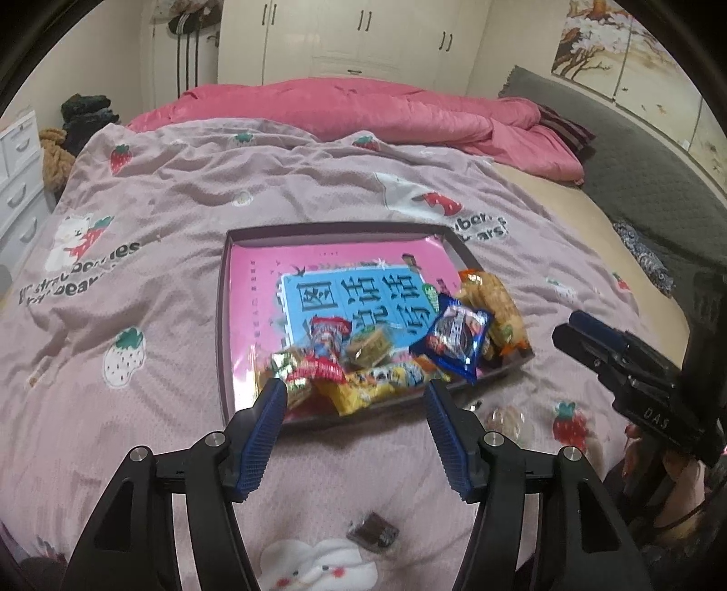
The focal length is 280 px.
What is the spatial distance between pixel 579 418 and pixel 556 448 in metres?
0.05

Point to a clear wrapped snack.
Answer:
[507,421]

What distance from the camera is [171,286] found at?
0.790ft

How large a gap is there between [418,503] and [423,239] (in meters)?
0.33

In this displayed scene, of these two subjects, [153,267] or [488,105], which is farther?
[488,105]

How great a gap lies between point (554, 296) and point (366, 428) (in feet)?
1.12

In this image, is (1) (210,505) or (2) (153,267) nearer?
(1) (210,505)

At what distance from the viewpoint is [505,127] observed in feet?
2.87

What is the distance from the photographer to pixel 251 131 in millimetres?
464

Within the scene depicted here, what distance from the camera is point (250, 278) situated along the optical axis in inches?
11.20

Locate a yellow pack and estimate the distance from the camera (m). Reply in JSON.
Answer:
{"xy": [373, 387], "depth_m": 0.199}

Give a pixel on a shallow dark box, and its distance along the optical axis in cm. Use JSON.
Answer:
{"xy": [224, 318], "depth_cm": 23.4}

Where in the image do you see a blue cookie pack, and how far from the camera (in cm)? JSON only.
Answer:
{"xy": [457, 339], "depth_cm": 23.9}

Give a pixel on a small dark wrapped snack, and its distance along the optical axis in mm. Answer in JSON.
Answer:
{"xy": [374, 538], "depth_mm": 147}

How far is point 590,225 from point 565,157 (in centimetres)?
57.1

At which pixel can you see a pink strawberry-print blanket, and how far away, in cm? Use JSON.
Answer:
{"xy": [182, 191], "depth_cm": 33.0}

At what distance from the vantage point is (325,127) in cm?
55.8

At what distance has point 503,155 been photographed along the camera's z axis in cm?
81.8

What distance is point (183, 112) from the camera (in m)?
0.53

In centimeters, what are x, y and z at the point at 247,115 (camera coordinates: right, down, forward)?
(-24.9, -44.2, 48.5)

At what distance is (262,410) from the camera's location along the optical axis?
0.09 metres

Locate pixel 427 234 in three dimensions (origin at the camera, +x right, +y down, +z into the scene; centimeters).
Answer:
(9.9, -11.0, 38.0)

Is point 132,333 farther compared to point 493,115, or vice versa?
point 493,115
